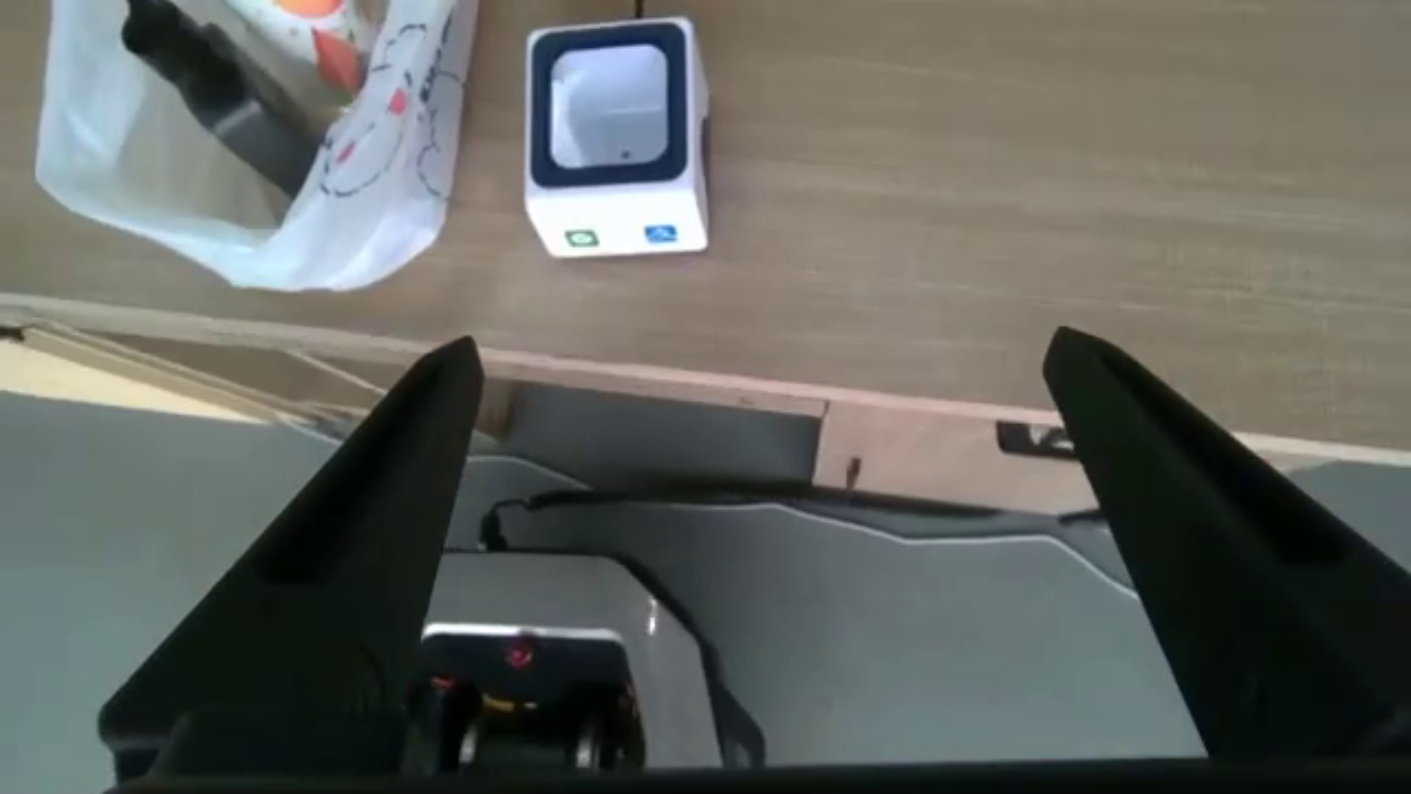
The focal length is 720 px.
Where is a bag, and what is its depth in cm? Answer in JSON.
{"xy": [135, 166], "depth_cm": 40.3}
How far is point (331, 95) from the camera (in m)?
0.435
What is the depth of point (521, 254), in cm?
41.8
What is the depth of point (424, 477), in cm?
10.1
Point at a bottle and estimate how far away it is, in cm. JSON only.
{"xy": [243, 109], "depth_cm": 36.5}
